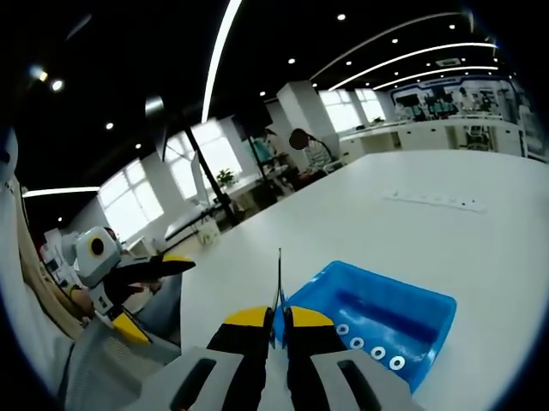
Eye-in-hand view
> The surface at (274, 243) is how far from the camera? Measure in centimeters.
45.7 cm
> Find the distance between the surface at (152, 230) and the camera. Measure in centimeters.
356.5 cm
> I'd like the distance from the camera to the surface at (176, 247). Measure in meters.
3.809 m
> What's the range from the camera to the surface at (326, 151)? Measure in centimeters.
198.0 cm
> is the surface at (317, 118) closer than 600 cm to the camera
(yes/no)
yes
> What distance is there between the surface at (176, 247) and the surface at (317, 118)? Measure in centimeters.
440.3 cm
